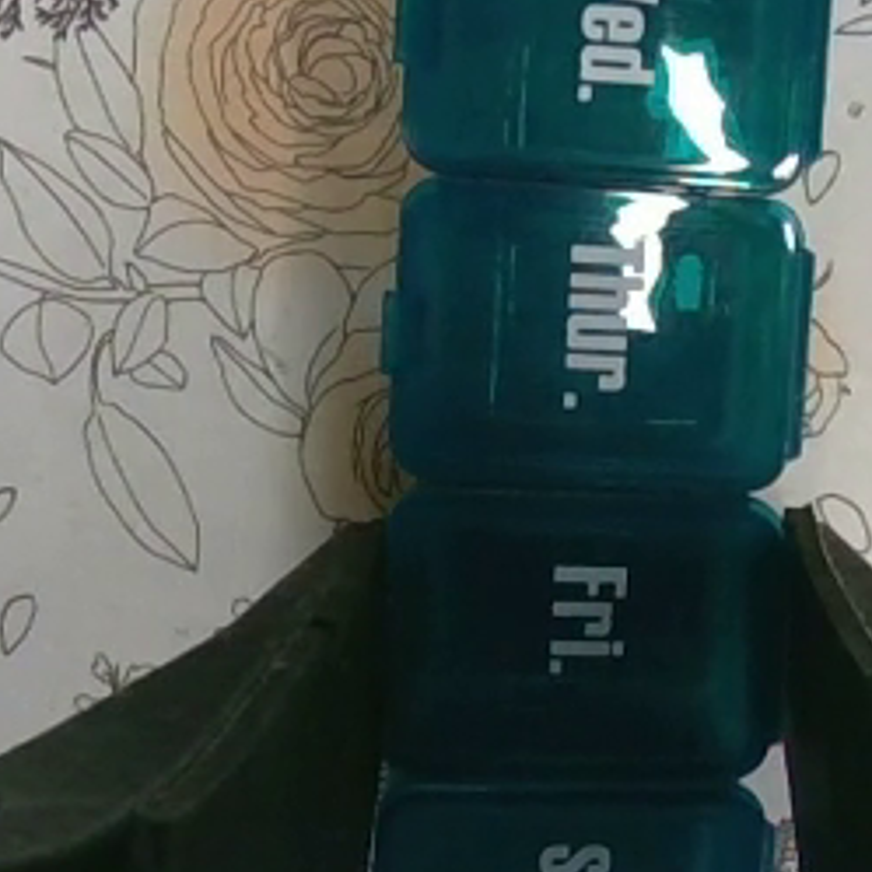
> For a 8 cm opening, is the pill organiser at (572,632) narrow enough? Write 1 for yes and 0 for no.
1
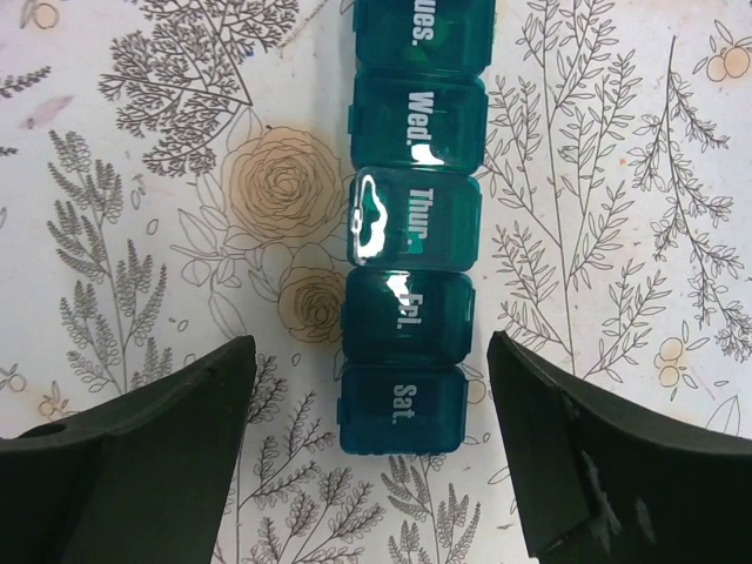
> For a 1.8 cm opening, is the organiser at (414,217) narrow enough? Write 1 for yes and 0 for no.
0
